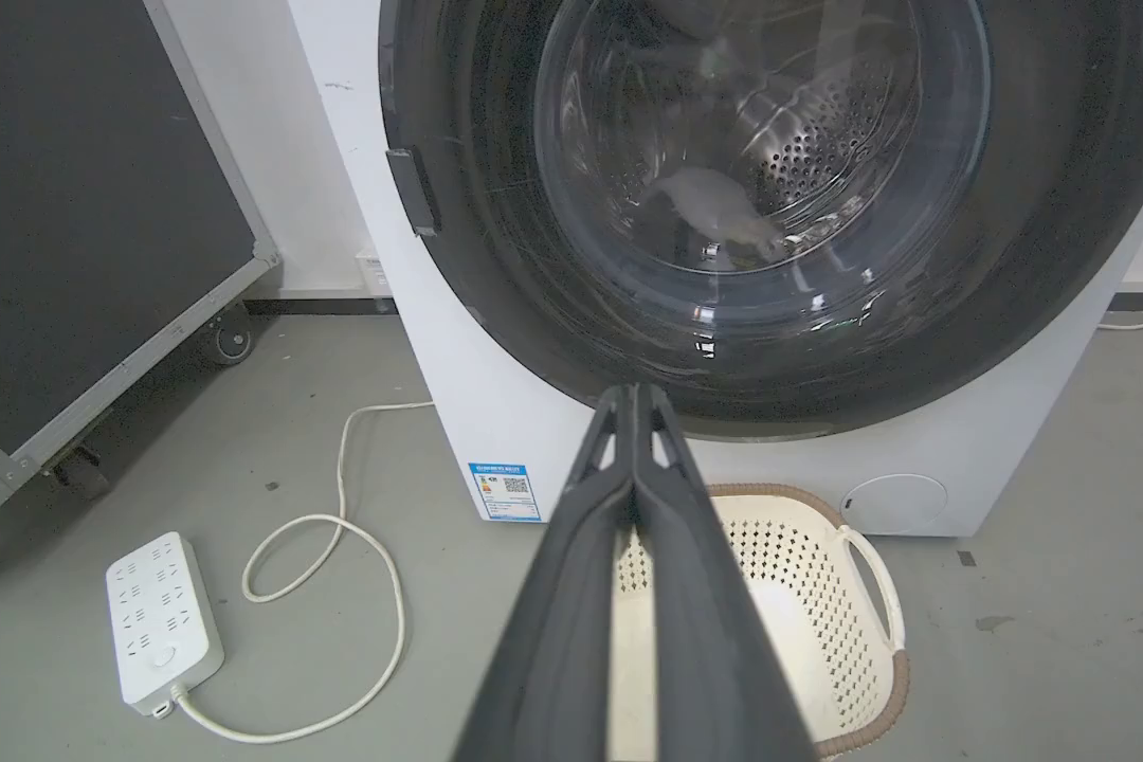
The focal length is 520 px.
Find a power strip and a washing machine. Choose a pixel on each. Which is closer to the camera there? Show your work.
Power strip: at (166, 641), depth ≈ 57.8 cm
Washing machine: at (787, 207), depth ≈ 43.0 cm
Compare the depths: 43.0 < 57.8
Closer: washing machine
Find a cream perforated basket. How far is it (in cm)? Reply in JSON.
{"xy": [793, 541], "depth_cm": 57.2}
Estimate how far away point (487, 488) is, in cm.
63.2
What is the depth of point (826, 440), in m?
0.534
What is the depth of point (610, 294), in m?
0.454
